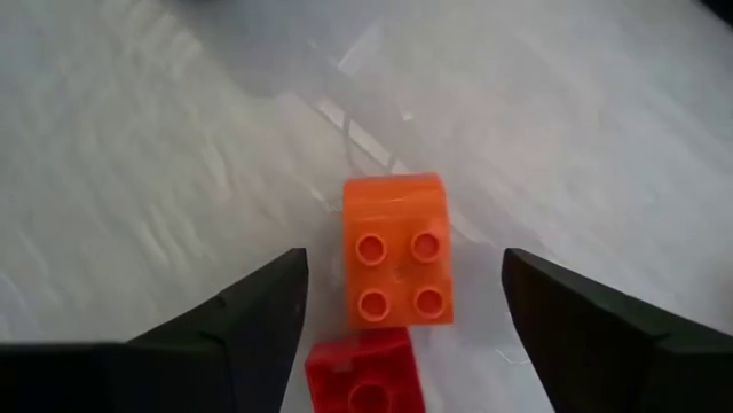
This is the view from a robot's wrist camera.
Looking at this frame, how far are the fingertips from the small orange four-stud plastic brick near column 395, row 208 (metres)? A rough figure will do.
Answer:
0.02 m
